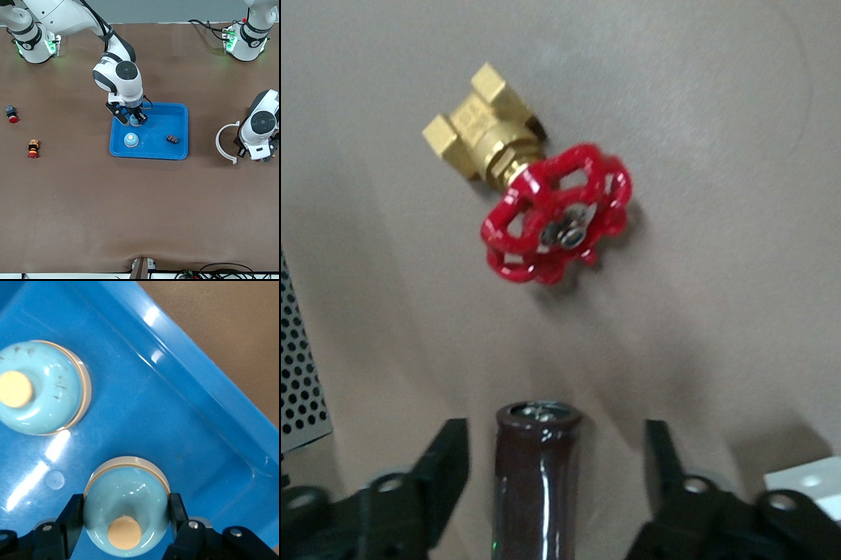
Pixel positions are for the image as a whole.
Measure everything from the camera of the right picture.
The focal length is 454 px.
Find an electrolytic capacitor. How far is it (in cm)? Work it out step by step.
Pixel: (538, 478)
Edge pixels: (495, 479), (573, 482)
Apparent size = sqrt((573 - 495)^2 + (482 - 479)^2) = 78 px
Physical size ≈ 2.6 cm
Distance from the camera = focal length * physical size / apparent size = 454 * 2.6 / 78 = 15.1 cm
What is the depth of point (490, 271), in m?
0.174
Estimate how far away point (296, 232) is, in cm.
19.5
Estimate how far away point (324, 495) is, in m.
0.111
